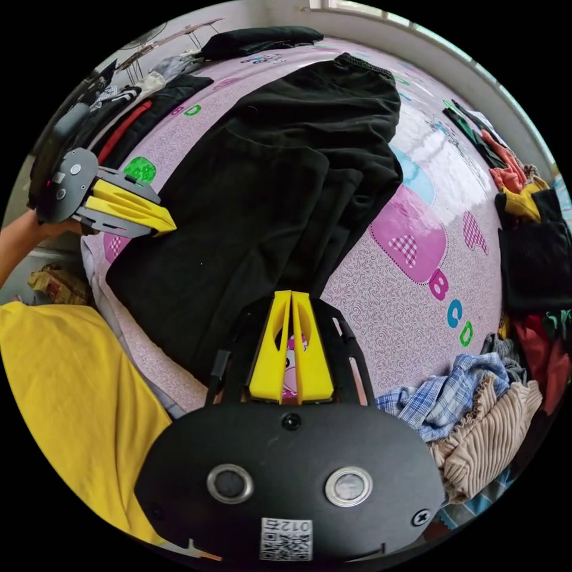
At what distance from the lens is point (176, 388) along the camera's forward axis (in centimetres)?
19.0

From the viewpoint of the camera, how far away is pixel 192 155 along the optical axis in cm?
18.3

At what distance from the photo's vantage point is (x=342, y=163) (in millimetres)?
165

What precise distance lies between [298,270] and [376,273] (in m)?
0.101

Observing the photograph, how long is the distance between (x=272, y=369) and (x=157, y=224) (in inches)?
8.42

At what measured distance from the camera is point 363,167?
156 millimetres

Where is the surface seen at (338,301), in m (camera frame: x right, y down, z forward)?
(0.062, 0.013, 0.194)

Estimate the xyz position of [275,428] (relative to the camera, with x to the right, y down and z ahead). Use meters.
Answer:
(-0.004, 0.043, 0.041)

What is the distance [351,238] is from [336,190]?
58 mm

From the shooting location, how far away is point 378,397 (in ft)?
0.607

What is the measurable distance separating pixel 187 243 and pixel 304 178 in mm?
160

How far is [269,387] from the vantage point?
5.9cm

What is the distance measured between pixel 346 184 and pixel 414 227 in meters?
0.125

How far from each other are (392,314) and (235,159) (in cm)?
29.2

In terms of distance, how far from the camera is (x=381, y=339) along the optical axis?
190 mm

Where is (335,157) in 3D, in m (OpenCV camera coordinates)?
(0.061, -0.168, 0.165)

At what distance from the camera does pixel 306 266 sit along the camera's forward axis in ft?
0.584

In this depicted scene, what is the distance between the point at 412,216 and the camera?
0.621 feet
